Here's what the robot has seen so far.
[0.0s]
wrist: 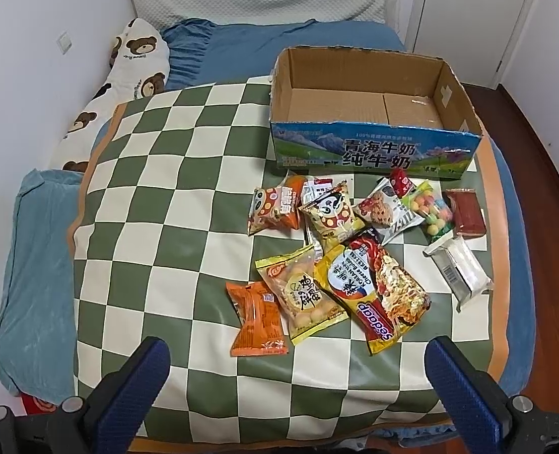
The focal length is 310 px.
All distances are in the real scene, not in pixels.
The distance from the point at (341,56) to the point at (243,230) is 15.9 in.
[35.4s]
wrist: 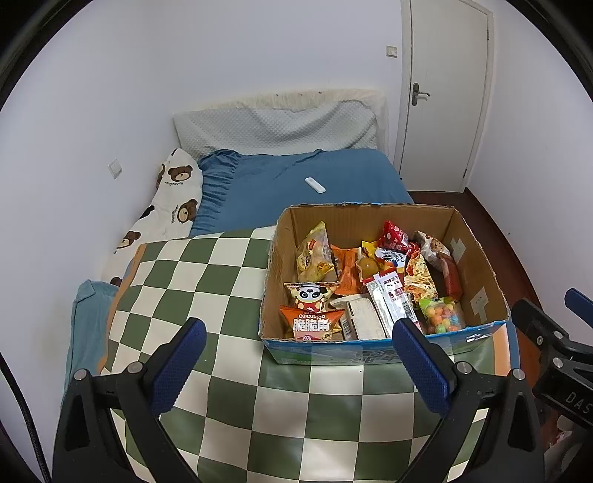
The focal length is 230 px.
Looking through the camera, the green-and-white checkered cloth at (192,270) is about 17.7 in away.
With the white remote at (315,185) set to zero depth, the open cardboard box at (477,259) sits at -37.5 in.
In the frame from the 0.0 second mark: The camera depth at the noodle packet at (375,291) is 15.9 in.
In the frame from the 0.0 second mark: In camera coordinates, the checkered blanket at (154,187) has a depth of 20.3 in.
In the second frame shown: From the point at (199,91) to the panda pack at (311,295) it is 65.3 in.
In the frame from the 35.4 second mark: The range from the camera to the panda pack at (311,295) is 13.3 in.
